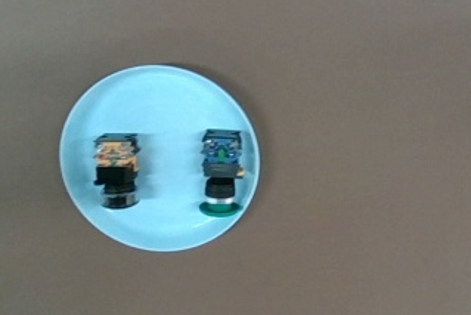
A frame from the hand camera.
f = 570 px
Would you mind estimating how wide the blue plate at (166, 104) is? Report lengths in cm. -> It's about 18.5 cm across.
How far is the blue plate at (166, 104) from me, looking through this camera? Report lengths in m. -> 0.539 m from the camera.
